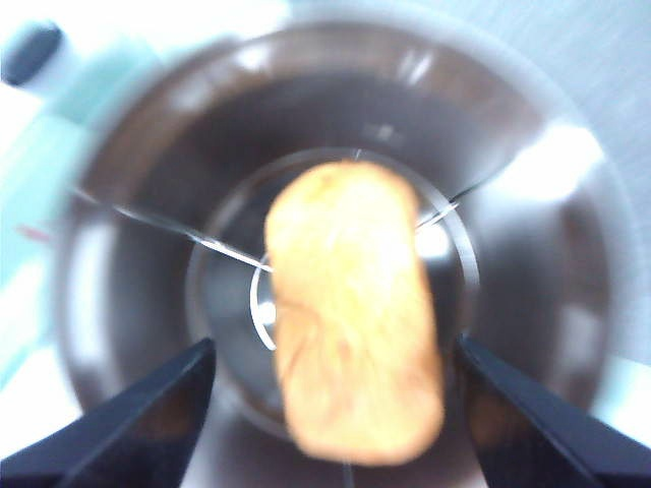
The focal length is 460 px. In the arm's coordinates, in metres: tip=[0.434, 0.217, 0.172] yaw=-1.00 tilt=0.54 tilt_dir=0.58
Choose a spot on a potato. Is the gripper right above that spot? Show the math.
Potato: pixel (351, 305)
Where the gripper would land: (337, 351)
Error right in the image ≈ 0.004 m
Error up in the image ≈ 0.013 m
Image right, in the arm's axes = (cos(yaw), sin(yaw)) = (cos(-1.00), sin(-1.00)) = (0.540, -0.841)
Image up, in the arm's axes = (-sin(yaw), cos(yaw)) = (0.841, 0.540)
Move = error right * image right + error up * image up = 0.004 * (0.540, -0.841) + 0.013 * (0.841, 0.540) = (0.013, 0.004) m
Target = tip + move = (0.434, 0.217) + (0.013, 0.004) = (0.447, 0.221) m
Distance to move = sqrt(0.013^2 + 0.004^2) = 0.014 m
Lined up (within 0.02 m)? 0.014 < 0.02, so yes
